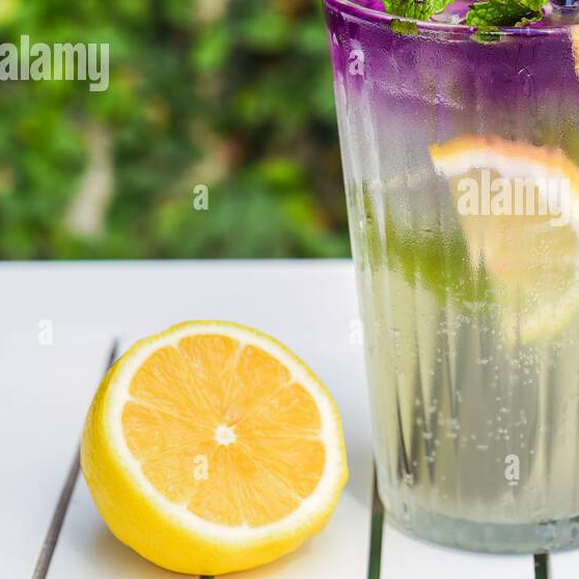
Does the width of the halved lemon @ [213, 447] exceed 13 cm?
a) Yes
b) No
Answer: b
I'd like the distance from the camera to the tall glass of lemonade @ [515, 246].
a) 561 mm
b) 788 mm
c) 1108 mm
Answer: a
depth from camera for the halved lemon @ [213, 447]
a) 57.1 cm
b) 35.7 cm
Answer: a
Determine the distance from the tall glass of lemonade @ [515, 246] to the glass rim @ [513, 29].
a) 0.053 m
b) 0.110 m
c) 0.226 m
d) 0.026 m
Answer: a
